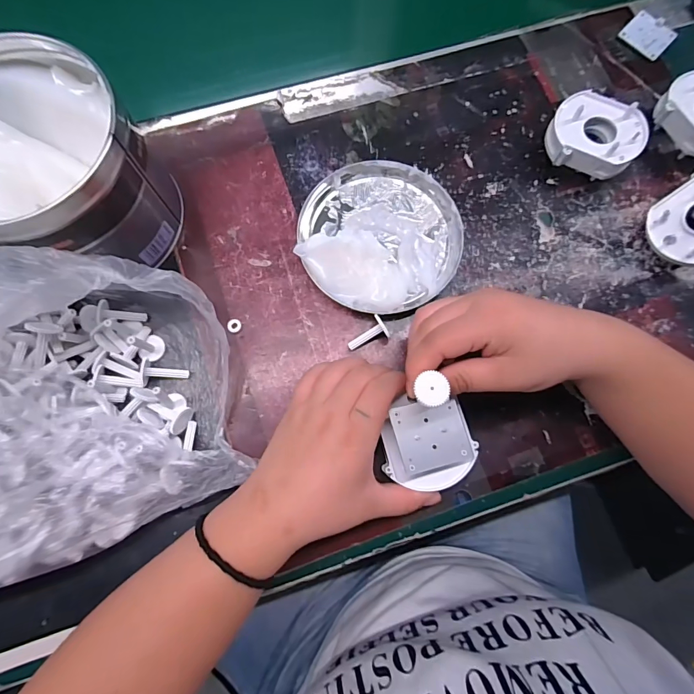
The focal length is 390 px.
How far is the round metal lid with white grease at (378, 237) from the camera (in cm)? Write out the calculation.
Edges: (296, 237), (463, 237)
True span: about 13.2 cm
Span in pixels = 463 - 296 = 167 px
Distance = focal length * true span / span in pixels = 390 * 13.2 / 167 = 30.8 cm
